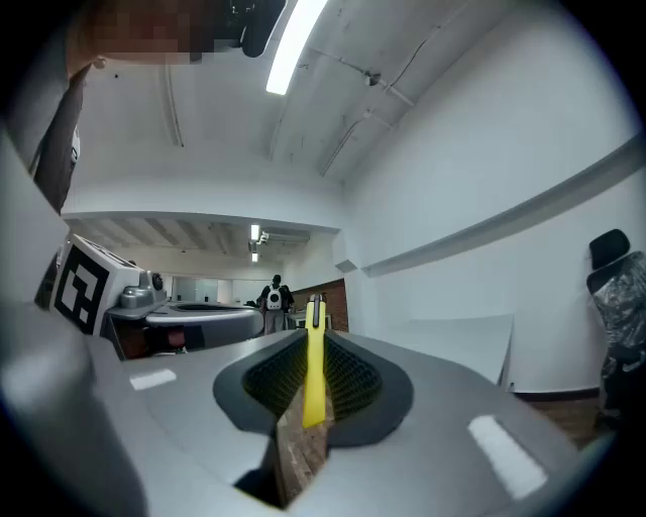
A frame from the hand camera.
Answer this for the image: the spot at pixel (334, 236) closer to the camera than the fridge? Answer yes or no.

I don't see the fridge anywhere in the frame.

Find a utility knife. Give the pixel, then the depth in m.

(314, 371), 0.09 m

